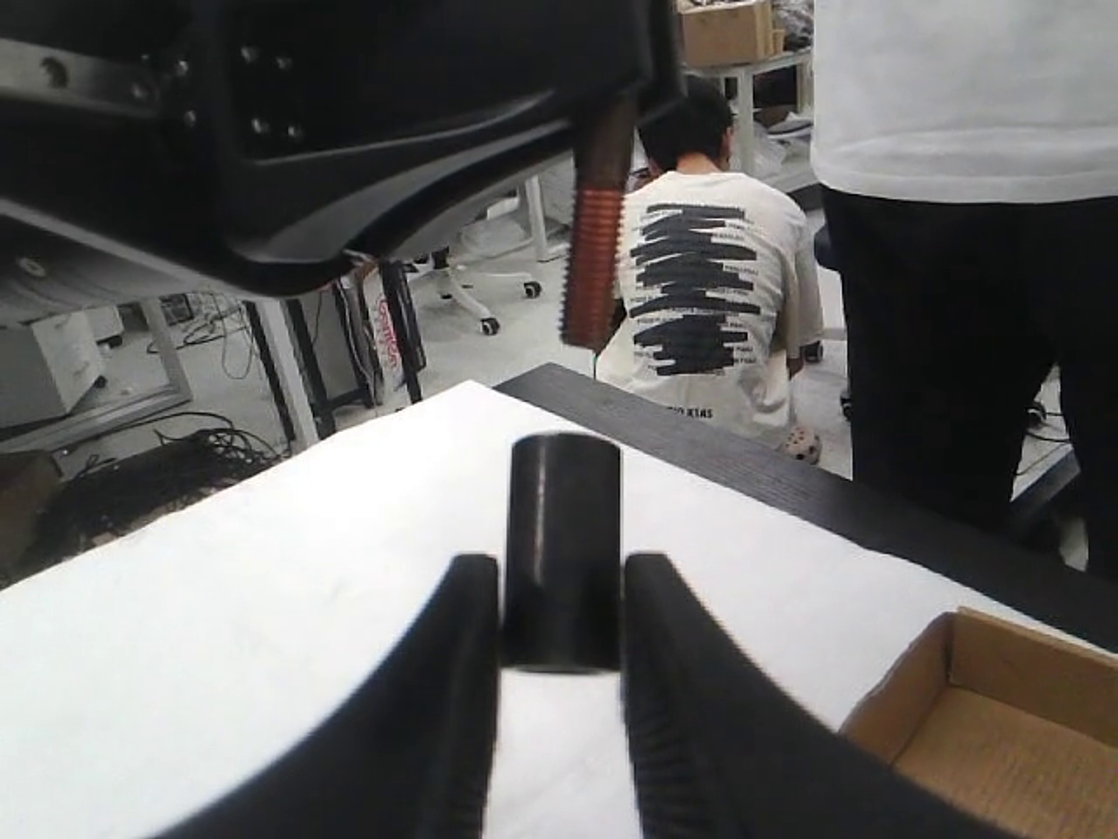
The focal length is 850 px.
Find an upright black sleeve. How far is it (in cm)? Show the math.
Pixel: (563, 551)
Opposite edges: (561, 432), (561, 673)
Size in pixels = 673 − 432 = 241 px
Physical size ≈ 3.2 cm
Depth = focal length × physical size ÷ size in pixels = 850 × 3.2 ÷ 241 = 11.3 cm
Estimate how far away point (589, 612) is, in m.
0.11
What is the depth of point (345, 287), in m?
2.39
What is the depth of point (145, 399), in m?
2.81
